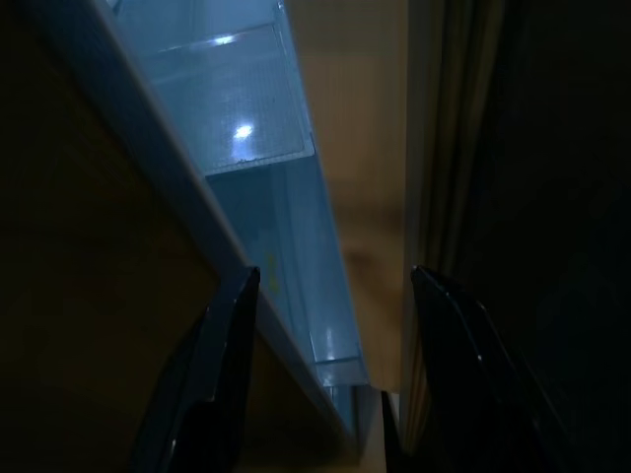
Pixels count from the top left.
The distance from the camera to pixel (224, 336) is 7.9 cm.
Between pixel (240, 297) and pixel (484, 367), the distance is 5.2 cm.
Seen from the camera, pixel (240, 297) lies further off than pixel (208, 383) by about 2.0 cm.
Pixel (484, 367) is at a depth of 7.2 cm.
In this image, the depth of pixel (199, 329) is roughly 8.0 cm.
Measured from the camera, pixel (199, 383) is 7.0 cm away.
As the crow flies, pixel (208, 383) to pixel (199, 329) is 1.3 cm.
